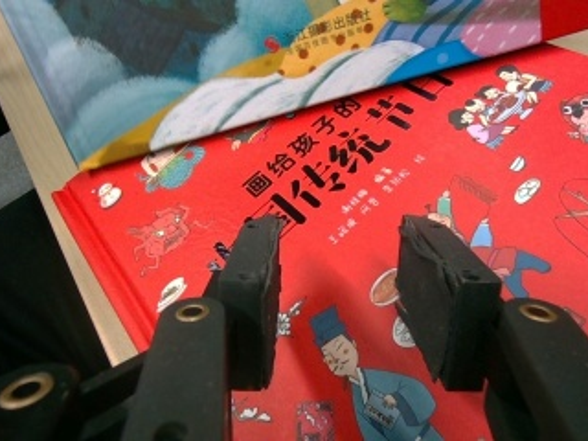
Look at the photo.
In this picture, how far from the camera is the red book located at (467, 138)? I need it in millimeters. It's about 128 mm away.
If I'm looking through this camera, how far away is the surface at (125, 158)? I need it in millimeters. It's 168 mm away.
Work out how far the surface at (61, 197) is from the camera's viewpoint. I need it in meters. I'd say 0.171 m.
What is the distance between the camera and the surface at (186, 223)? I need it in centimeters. 14.3 cm or so.
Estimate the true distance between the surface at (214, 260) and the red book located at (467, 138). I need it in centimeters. Best guess: 9.2 cm.
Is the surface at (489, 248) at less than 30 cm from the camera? Yes
